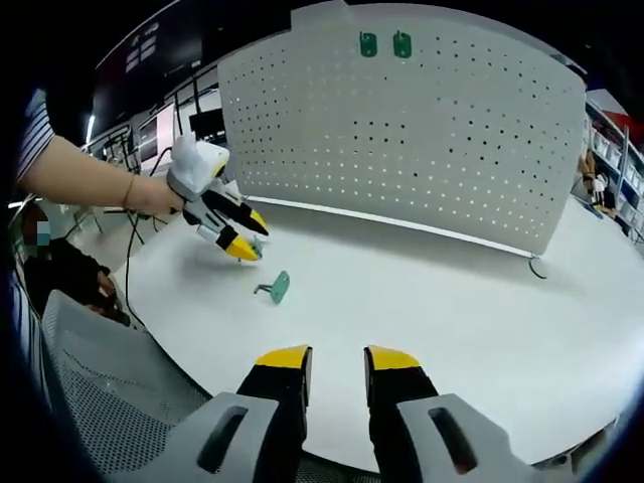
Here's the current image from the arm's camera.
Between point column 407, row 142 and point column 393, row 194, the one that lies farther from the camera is point column 393, row 194.
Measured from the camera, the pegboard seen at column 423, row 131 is 0.263 meters away.
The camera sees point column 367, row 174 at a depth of 0.346 meters.
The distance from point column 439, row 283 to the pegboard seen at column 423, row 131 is 0.222 meters.
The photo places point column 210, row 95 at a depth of 3.225 meters.
